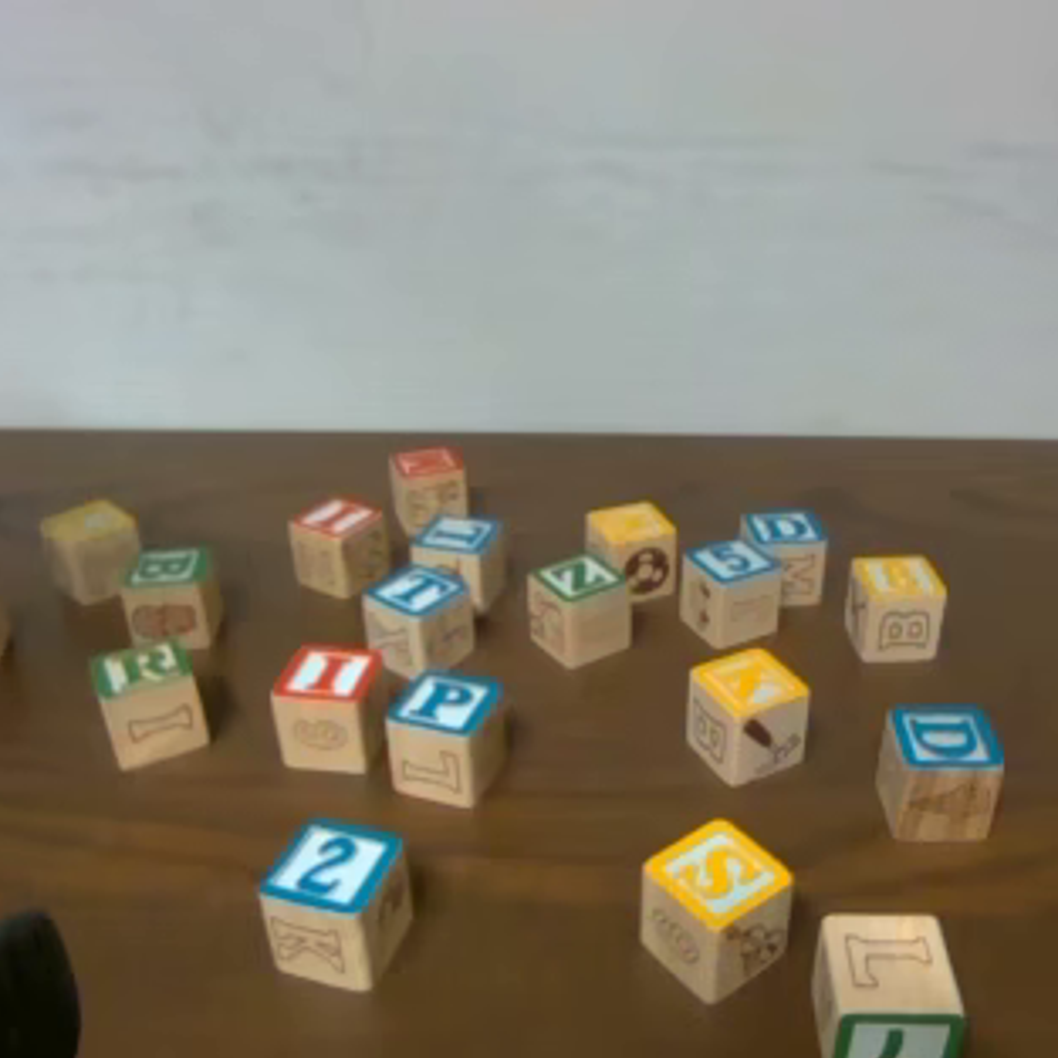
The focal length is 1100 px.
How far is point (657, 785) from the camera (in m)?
0.362
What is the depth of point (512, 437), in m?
0.616
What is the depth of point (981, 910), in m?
0.315
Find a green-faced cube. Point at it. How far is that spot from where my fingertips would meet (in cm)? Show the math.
Where the fingertips would meet: pixel (612, 1006), depth ≈ 9.5 cm
Green-faced cube: pixel (576, 589), depth ≈ 41.3 cm
Forward = object depth − fingertip depth = 41.3 − 9.5 = 31.8 cm
Right of the fingertips ≈ -1.4 cm
Down from the fingertips ≈ -4.0 cm
Total distance = √(forward² + right² + down²) = √(31.8² + (-1.4)² + (-4.0)²) = 32.1 cm
